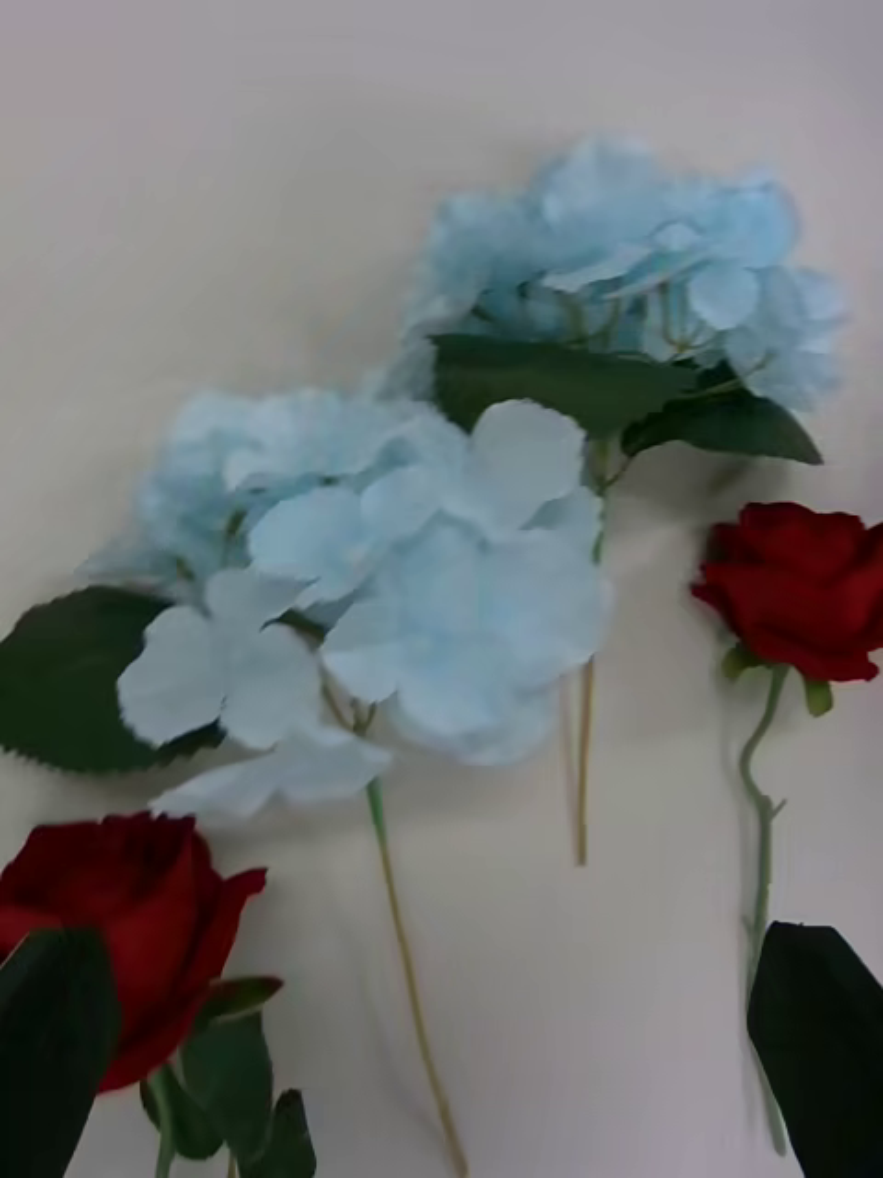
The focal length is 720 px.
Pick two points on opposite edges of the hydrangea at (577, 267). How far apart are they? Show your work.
Physical span ≈ 15.4 cm
Edge pixels: (424, 260), (828, 280)
Span in pixels = √((828 − 424)² + (280 − 260)²) = 404 px
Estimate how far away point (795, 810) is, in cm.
36.2
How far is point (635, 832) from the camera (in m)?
0.329
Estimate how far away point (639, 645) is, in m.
0.330
